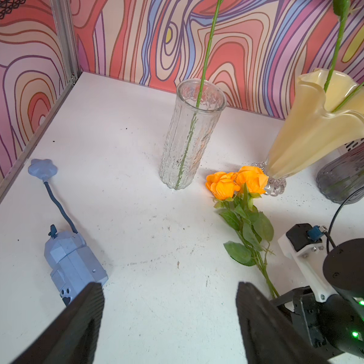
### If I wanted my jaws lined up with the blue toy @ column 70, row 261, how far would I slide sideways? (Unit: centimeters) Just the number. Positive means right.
-13.2

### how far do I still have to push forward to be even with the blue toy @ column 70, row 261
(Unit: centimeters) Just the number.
13.7

